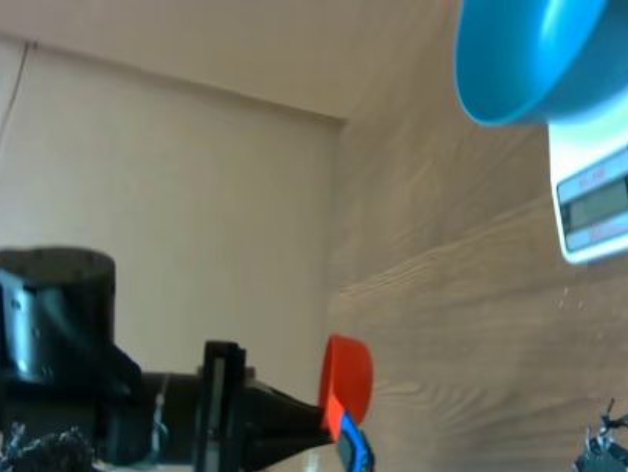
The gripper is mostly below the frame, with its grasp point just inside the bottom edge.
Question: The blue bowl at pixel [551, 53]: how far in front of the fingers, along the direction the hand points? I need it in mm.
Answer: It's 333 mm.

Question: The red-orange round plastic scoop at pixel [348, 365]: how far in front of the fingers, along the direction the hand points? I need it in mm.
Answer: It's 192 mm.

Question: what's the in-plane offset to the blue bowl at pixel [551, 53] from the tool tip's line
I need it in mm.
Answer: About 157 mm right and 67 mm up.

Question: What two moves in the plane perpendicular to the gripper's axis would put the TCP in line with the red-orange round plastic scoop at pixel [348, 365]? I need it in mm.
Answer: Move the gripper 7 mm right and 110 mm down.

